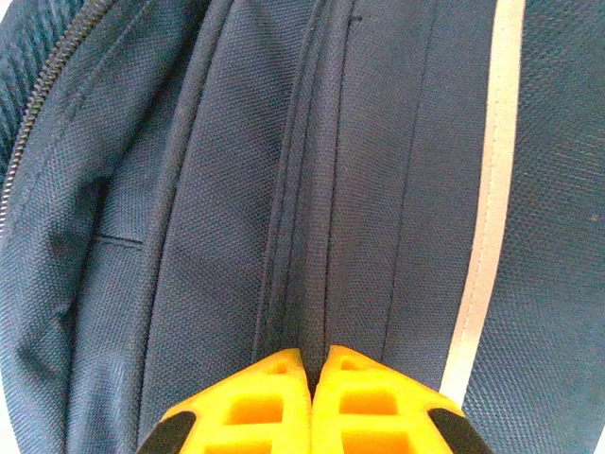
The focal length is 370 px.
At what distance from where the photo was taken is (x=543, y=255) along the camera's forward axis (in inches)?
4.30

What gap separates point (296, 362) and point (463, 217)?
66 millimetres

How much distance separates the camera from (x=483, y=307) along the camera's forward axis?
109 mm

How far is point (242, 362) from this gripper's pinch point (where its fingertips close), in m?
0.02

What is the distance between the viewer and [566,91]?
4.18 inches

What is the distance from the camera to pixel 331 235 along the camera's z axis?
95 millimetres

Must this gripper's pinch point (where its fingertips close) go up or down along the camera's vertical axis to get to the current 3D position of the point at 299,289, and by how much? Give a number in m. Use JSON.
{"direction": "up", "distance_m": 0.020}

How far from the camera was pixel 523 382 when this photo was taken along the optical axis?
10.6cm

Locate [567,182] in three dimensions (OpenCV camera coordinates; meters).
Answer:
(0.077, -0.013, 0.108)

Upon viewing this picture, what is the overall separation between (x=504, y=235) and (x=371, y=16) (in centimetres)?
7.3

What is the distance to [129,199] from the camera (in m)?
0.11

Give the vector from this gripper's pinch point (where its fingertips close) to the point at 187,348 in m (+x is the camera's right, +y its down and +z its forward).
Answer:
(-0.031, -0.004, 0.001)

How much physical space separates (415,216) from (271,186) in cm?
4.4

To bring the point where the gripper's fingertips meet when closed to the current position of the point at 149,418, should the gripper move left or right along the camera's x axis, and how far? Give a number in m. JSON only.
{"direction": "left", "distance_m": 0.042}

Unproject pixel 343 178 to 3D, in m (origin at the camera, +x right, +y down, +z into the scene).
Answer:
(0.010, -0.013, 0.097)

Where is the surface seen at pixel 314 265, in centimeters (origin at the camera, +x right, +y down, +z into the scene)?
(0.2, 0.9, 9.0)

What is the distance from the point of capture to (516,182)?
0.11 m

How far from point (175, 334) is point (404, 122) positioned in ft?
0.28

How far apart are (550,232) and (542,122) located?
3.2 cm

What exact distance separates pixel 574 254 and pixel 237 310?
10.0cm

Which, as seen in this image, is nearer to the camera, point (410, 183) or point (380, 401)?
point (380, 401)

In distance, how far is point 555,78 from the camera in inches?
4.19

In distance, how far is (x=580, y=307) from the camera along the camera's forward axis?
0.11 metres

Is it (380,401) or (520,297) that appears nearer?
(380,401)
